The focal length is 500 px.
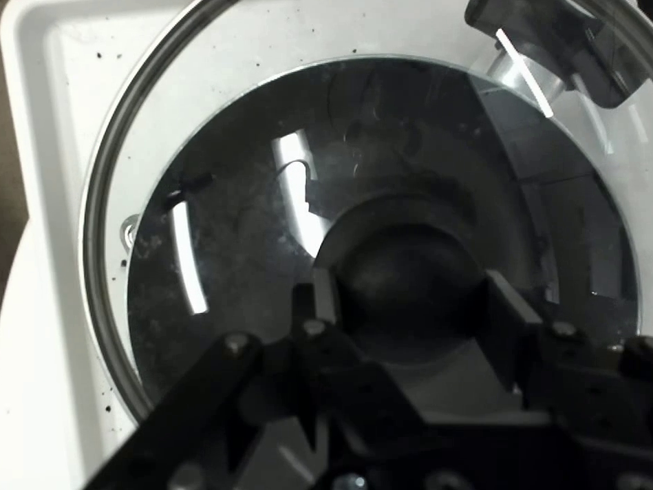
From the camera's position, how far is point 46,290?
0.352 metres

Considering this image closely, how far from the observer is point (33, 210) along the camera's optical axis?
13.44 inches

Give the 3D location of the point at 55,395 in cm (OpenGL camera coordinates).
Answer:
(-20.3, -11.3, -37.2)

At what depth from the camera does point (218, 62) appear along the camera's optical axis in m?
0.329

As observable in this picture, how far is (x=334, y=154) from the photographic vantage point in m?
0.201

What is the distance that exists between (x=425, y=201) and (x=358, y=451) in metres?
0.110

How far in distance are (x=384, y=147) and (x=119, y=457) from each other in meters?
0.149

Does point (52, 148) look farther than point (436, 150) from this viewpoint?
Yes

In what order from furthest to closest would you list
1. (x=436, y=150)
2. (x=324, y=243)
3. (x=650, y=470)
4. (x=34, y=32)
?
(x=34, y=32) → (x=436, y=150) → (x=324, y=243) → (x=650, y=470)

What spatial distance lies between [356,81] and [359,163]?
0.104 ft

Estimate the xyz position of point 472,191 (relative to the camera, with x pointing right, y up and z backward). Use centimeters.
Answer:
(5.7, 2.1, -20.0)

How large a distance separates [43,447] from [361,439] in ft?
1.356

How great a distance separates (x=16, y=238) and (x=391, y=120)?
47.24 inches

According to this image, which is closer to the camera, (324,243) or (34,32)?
(324,243)

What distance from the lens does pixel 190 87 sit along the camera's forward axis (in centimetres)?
33.3

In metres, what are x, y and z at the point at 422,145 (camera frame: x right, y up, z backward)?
(0.038, 0.039, -0.199)

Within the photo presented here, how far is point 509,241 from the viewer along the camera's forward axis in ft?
0.659

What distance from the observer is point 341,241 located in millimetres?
169

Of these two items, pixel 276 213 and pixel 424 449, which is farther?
pixel 276 213

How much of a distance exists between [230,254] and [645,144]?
0.904ft

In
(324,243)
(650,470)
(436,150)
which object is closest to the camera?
(650,470)

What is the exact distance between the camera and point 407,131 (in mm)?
199

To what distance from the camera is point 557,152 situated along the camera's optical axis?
198 millimetres
